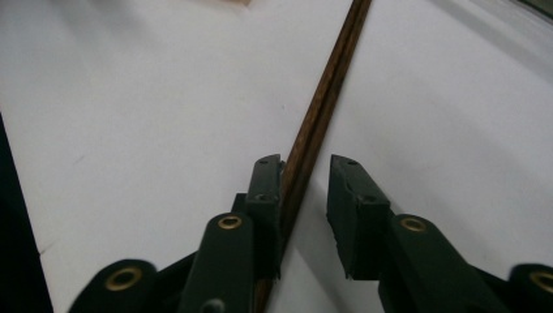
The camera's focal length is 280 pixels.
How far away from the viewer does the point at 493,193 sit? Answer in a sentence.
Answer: From where the picture was taken, the point at 493,193 is about 0.114 meters away.
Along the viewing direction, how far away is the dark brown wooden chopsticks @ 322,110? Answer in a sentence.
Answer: The z-distance from the camera to the dark brown wooden chopsticks @ 322,110 is 0.139 meters.
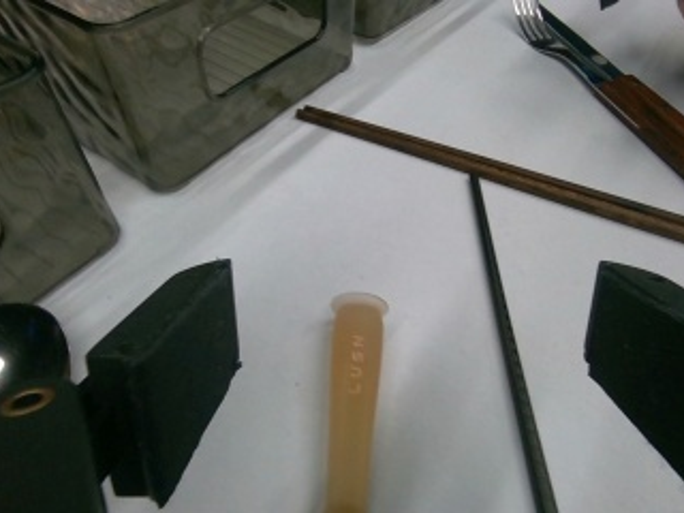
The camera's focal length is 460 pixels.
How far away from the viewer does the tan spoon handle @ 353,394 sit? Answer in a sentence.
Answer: From where the picture was taken, the tan spoon handle @ 353,394 is about 0.144 meters away.
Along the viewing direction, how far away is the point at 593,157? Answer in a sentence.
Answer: The z-distance from the camera to the point at 593,157 is 0.243 meters.
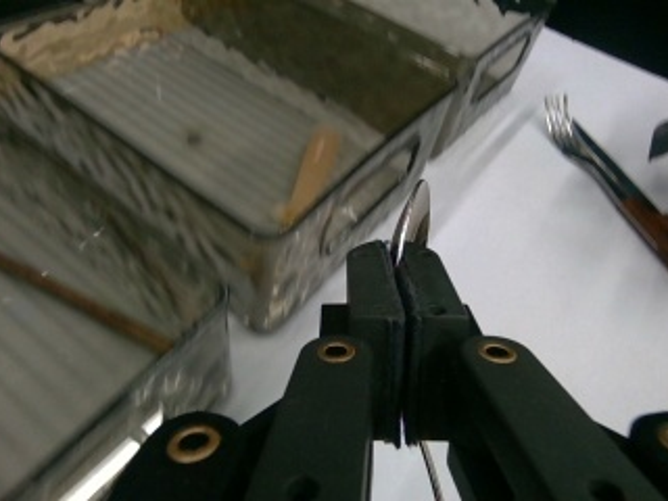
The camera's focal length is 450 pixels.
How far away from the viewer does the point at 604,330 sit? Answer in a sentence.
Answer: From where the picture was taken, the point at 604,330 is about 0.247 meters away.
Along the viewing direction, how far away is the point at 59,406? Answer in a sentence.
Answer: The z-distance from the camera to the point at 59,406 is 0.183 meters.
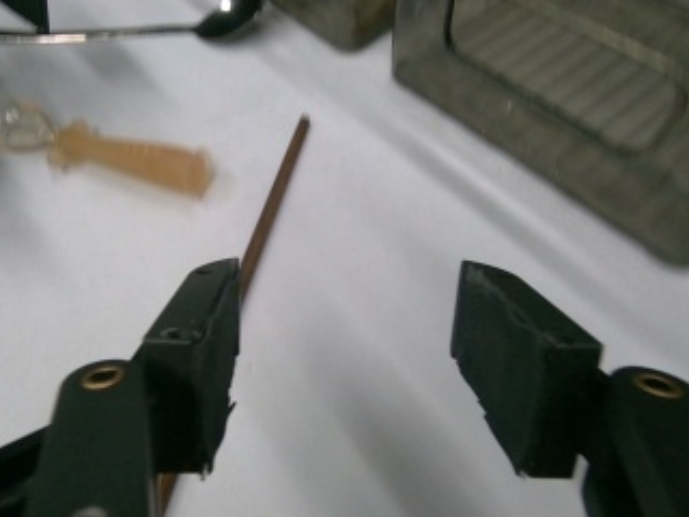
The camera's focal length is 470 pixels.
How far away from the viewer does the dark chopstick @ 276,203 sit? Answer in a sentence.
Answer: From where the picture was taken, the dark chopstick @ 276,203 is about 0.194 meters away.
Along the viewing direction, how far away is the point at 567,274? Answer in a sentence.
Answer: The z-distance from the camera to the point at 567,274 is 0.173 meters.
